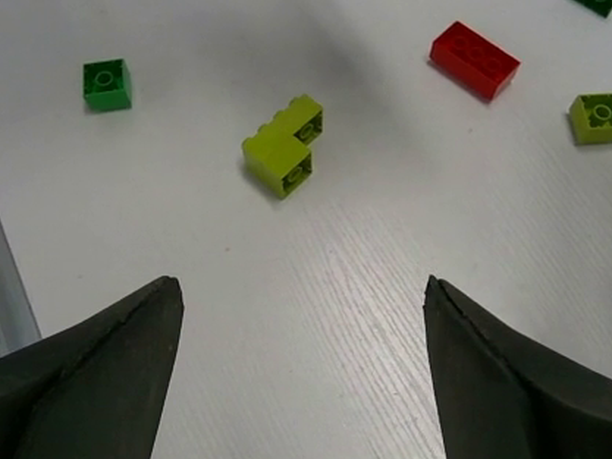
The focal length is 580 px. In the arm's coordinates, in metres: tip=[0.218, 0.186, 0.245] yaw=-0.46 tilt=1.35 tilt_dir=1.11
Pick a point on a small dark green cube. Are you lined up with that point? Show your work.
Small dark green cube: pixel (106, 76)
Spot straight below the gripper: (307, 422)
Error right in the image ≈ -0.163 m
Error up in the image ≈ 0.250 m
Image right, in the arm's axes = (cos(yaw), sin(yaw)) = (cos(-0.46), sin(-0.46)) = (0.896, -0.444)
Image up, in the arm's axes = (-sin(yaw), cos(yaw)) = (0.444, 0.896)
Move = error right × image right + error up × image up = -0.163 × (0.896, -0.444) + 0.250 × (0.444, 0.896) = (-0.035, 0.296) m
Goal = tip + move = (0.218, 0.186) + (-0.035, 0.296) = (0.183, 0.482) m
Distance to move = √((-0.035)² + 0.296²) = 0.298 m
Lined up (within 0.02 m)? 0.298 ≥ 0.02, so no
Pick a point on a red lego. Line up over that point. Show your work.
Red lego: pixel (461, 52)
Spot straight below the gripper: (307, 422)
Error right in the image ≈ 0.114 m
Error up in the image ≈ 0.276 m
Image right, in the arm's axes = (cos(yaw), sin(yaw)) = (cos(-0.46), sin(-0.46)) = (0.896, -0.444)
Image up, in the arm's axes = (-sin(yaw), cos(yaw)) = (0.444, 0.896)
Move = error right × image right + error up × image up = 0.114 × (0.896, -0.444) + 0.276 × (0.444, 0.896) = (0.225, 0.197) m
Goal = tip + move = (0.218, 0.186) + (0.225, 0.197) = (0.443, 0.383) m
Distance to move = √(0.225² + 0.197²) = 0.299 m
Lined up before moving (within 0.02 m)? 0.299 ≥ 0.02, so no
